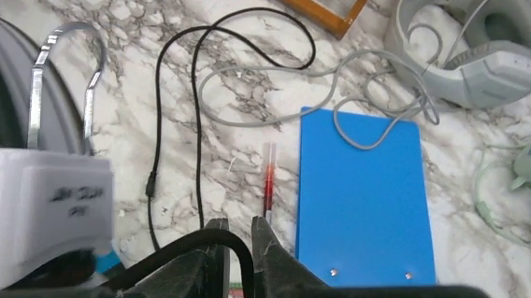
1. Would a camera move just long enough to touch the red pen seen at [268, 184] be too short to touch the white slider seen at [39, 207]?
No.
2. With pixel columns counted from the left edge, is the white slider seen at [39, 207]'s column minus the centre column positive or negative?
Negative.
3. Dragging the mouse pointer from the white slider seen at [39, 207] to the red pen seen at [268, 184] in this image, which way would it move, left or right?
Right.
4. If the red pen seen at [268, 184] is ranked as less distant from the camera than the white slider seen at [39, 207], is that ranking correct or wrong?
Wrong.
